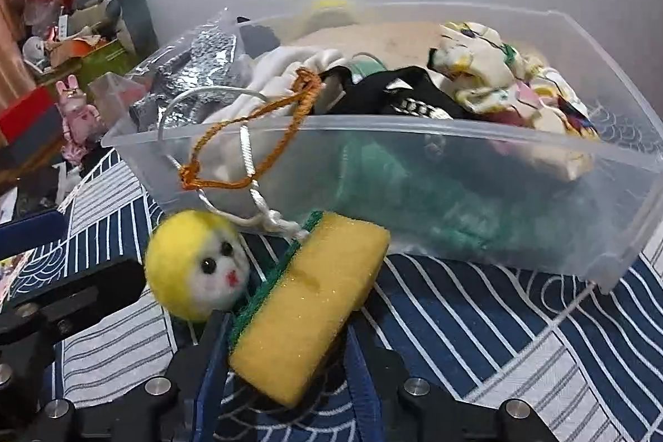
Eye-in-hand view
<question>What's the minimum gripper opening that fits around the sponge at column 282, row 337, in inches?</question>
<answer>1.2 in</answer>
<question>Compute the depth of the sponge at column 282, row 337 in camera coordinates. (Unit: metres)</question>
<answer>0.106 m</answer>
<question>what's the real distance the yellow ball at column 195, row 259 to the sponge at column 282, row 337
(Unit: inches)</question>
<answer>1.9 in</answer>
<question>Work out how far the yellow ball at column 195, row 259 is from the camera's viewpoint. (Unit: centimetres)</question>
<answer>13.1 cm</answer>
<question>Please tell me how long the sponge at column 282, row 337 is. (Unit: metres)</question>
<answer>0.065 m</answer>
